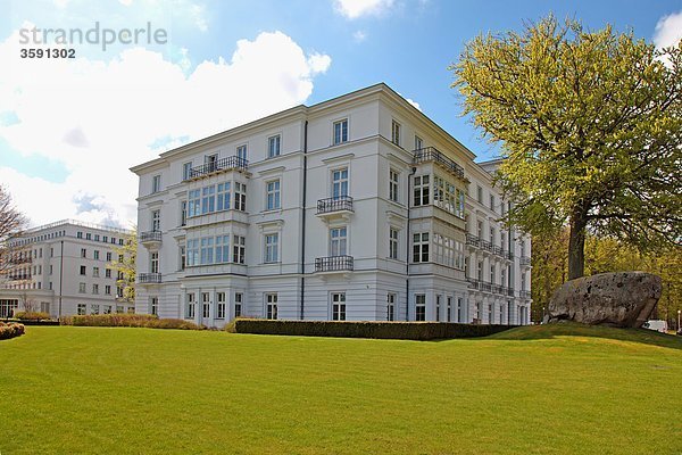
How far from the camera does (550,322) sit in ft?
83.7

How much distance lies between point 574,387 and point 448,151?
1215 inches

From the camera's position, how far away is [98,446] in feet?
21.4

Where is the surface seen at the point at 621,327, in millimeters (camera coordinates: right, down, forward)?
(11500, 4082, 23266)

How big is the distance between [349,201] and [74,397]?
2510 cm

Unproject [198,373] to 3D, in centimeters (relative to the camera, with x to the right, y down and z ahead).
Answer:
(-308, 315, 1224)

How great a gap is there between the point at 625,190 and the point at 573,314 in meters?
6.44

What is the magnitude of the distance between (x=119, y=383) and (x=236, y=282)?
86.8 feet

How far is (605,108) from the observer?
25.6 meters

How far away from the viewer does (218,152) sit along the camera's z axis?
4122 centimetres

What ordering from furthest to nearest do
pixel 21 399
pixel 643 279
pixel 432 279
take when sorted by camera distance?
pixel 432 279, pixel 643 279, pixel 21 399

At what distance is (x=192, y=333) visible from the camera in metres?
26.2

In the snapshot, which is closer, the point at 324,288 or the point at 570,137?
the point at 570,137

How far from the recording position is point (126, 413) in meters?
8.09

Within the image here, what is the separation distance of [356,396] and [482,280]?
40.0 meters

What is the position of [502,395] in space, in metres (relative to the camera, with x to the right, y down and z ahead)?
(3.00, 3.10, 10.48)

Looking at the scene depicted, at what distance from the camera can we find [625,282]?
23109 mm

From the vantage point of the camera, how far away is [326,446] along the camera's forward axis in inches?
266

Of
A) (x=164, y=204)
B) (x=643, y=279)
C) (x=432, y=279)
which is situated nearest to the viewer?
(x=643, y=279)

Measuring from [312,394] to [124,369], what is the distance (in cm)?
500

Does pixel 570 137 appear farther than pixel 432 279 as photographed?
No

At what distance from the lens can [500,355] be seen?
717 inches
